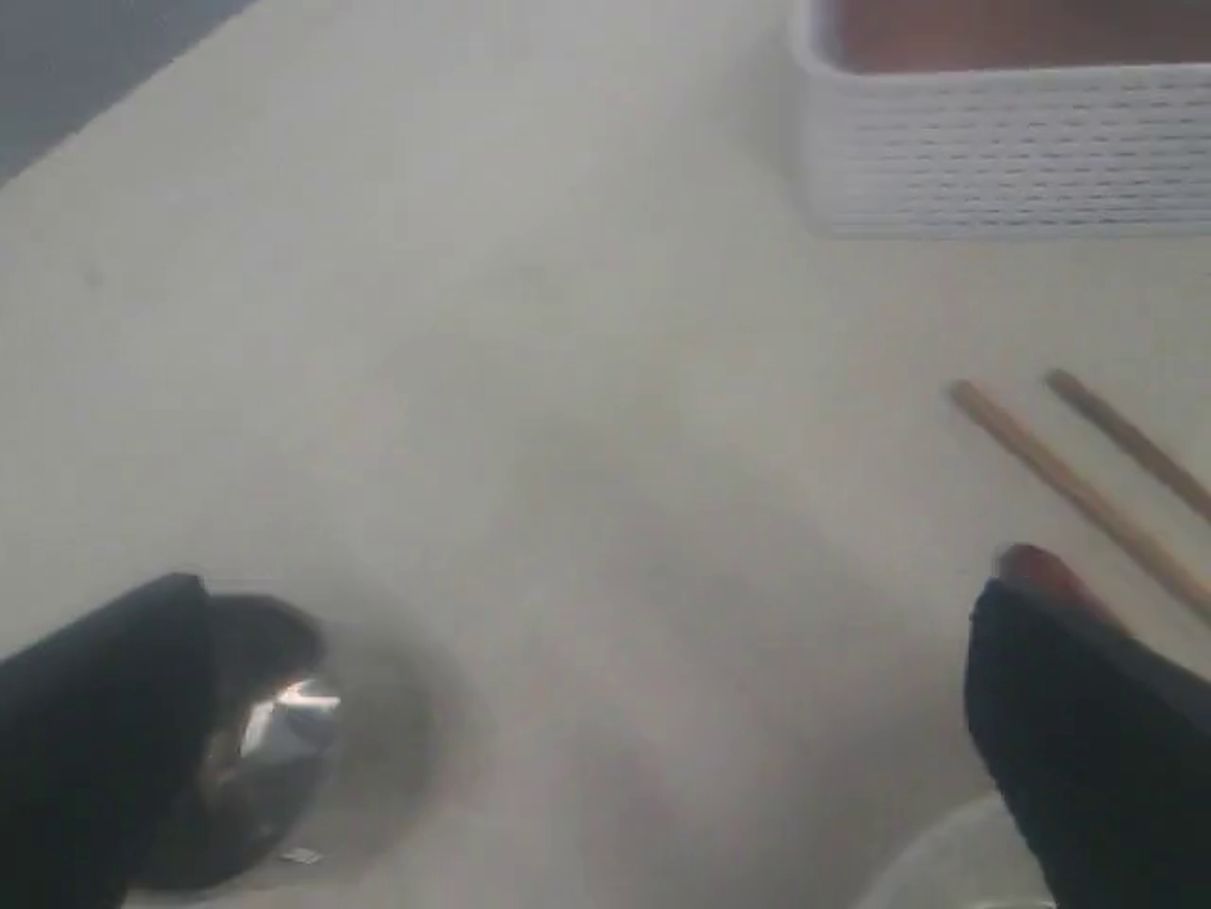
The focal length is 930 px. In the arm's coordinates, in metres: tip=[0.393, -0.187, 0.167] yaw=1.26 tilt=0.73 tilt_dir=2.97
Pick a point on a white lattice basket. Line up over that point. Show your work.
White lattice basket: pixel (1083, 150)
Spot straight below the gripper: (676, 722)
Error right in the picture ≈ 0.132 m
Error up in the picture ≈ 0.168 m
Picture right, in the arm's axes = (cos(yaw), sin(yaw)) = (cos(1.26), sin(1.26)) = (0.306, 0.952)
Picture up, in the arm's axes = (-sin(yaw), cos(yaw)) = (-0.952, 0.306)
Move = error right * picture right + error up * picture up = 0.132 * (0.306, 0.952) + 0.168 * (-0.952, 0.306) = (-0.120, 0.177) m
Target = tip + move = (0.393, -0.187) + (-0.120, 0.177) = (0.273, -0.010) m
Length of the move = sqrt((-0.120)^2 + 0.177^2) = 0.214 m
Already lined up (within 0.02 m)? 0.214 >= 0.02, so no
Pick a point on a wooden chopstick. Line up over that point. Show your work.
Wooden chopstick: pixel (1145, 550)
Spot straight below the gripper: (676, 722)
Error right in the picture ≈ 0.144 m
Error up in the picture ≈ 0.051 m
Picture right, in the arm's axes = (cos(yaw), sin(yaw)) = (cos(1.26), sin(1.26)) = (0.306, 0.952)
Picture up, in the arm's axes = (-sin(yaw), cos(yaw)) = (-0.952, 0.306)
Move = error right * picture right + error up * picture up = 0.144 * (0.306, 0.952) + 0.051 * (-0.952, 0.306) = (-0.004, 0.153) m
Target = tip + move = (0.393, -0.187) + (-0.004, 0.153) = (0.389, -0.034) m
Length of the move = sqrt((-0.004)^2 + 0.153^2) = 0.153 m
Already lined up (within 0.02 m)? 0.153 >= 0.02, so no
